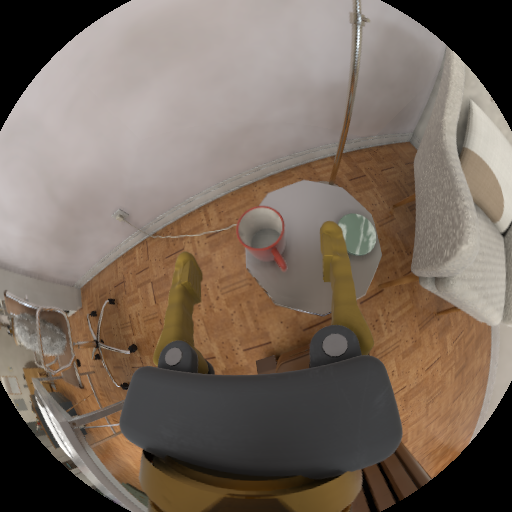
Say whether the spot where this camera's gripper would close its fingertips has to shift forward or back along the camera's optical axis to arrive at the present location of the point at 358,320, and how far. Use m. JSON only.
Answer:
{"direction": "back", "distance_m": 0.080}

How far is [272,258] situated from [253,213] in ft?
0.30

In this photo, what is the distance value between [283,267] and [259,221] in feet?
0.36

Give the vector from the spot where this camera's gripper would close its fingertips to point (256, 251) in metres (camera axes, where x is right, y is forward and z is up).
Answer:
(0.001, 0.135, 0.003)

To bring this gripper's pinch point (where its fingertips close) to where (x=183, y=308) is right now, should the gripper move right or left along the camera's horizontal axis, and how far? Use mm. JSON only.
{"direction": "left", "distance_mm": 43}

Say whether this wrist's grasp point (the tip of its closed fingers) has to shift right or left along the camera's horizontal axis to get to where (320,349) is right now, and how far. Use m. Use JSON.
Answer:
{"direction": "right", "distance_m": 0.022}

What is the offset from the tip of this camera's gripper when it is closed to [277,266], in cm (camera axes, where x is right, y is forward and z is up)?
(4.3, 20.8, -2.5)

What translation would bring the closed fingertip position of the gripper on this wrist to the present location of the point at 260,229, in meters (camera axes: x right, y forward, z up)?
(0.009, 0.227, 0.052)

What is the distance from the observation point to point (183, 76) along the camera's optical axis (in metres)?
0.31

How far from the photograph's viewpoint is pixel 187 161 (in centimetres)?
68.0

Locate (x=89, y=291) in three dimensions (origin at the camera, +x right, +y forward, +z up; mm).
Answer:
(-1643, 1096, -350)

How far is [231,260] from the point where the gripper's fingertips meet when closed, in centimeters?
74.8

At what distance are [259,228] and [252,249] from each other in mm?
103

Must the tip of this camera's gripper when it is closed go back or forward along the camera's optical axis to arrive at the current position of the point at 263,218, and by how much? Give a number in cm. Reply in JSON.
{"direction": "forward", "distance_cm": 18.4}

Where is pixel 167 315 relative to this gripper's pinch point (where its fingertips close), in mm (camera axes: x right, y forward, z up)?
(-50, -52, -38)

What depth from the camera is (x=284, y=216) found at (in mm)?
368

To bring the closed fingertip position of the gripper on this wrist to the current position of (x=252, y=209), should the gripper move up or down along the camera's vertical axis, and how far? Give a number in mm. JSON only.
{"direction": "up", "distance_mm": 75}

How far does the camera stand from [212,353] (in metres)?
0.77

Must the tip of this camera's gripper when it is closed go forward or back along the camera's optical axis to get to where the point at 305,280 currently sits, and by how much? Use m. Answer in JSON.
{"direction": "forward", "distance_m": 0.190}

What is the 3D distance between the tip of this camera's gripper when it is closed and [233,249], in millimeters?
759
